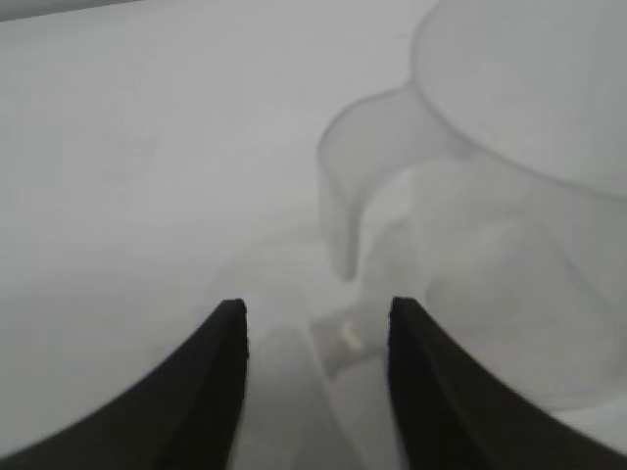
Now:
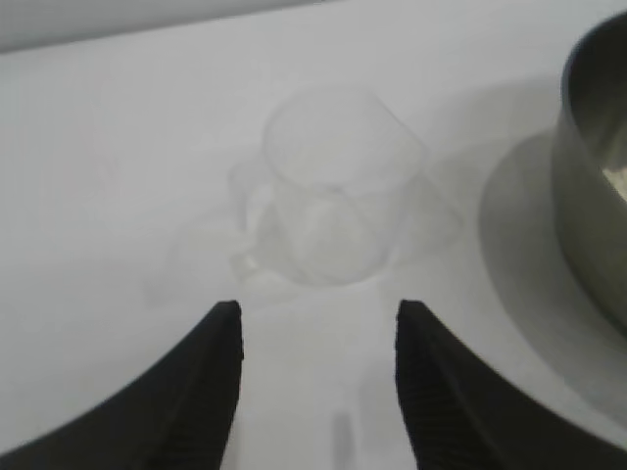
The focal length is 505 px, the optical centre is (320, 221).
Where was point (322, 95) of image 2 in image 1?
[470, 70]
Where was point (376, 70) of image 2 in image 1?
[554, 38]
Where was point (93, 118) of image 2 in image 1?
[133, 93]
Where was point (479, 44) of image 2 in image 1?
out of view
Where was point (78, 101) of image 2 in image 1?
[120, 71]
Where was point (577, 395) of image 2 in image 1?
out of view
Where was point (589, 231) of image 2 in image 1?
out of view
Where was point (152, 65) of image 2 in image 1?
[226, 31]
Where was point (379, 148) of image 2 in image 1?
[576, 147]
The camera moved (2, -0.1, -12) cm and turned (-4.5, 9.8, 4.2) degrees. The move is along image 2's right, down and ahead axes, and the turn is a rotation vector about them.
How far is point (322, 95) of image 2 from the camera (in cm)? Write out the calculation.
Match in image 1: (470, 70)
Lens distortion: small
Without the rotation = (470, 70) rotated by (4.5, -9.8, -4.2) degrees = (370, 24)
Disparity in y = 24 − 95 = -71 px
Pixels from centre = 24 − 221 = -197 px
Depth = (focal length × move down − pixels from centre × move ahead) / disparity = (505 × (-0.1) − (-197) × (-12)) / (-71) = (-50.5 − 2364) / (-71) = -2414.5 / (-71) = 34.0 cm
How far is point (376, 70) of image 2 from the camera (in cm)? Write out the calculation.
Match in image 1: (554, 38)
Lens distortion: small
Without the rotation = (554, 38) rotated by (4.5, -9.8, -4.2) degrees = (447, -9)
Disparity in y = -9 − 70 = -79 px
Pixels from centre = -9 − 221 = -230 px
Depth = (focal length × move down − pixels from centre × move ahead) / disparity = (505 × (-0.1) − (-230) × (-12)) / (-79) = (-50.5 − 2760) / (-79) = -2810.5 / (-79) = 35.6 cm
